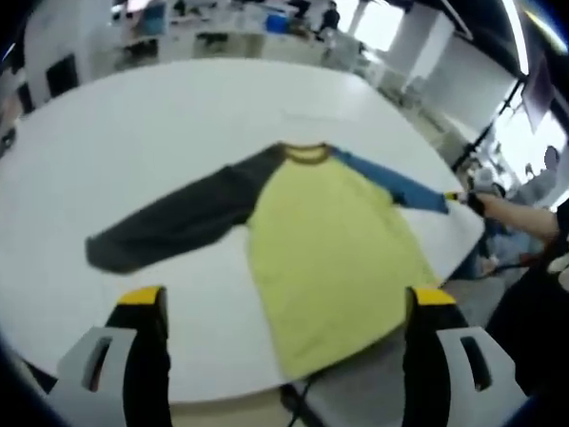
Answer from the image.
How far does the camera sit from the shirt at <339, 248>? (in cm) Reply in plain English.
The shirt at <339, 248> sits 34.8 centimetres from the camera.
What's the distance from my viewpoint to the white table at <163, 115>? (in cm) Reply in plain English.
Along the camera's viewing axis, the white table at <163, 115> is 43.4 centimetres out.
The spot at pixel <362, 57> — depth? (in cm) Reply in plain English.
The depth of the spot at pixel <362, 57> is 197.2 centimetres.
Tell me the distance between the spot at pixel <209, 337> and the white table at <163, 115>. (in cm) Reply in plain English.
The distance from the spot at pixel <209, 337> to the white table at <163, 115> is 53.5 centimetres.
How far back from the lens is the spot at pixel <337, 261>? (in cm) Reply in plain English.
Looking through the camera, the spot at pixel <337, 261> is about 33.4 centimetres away.
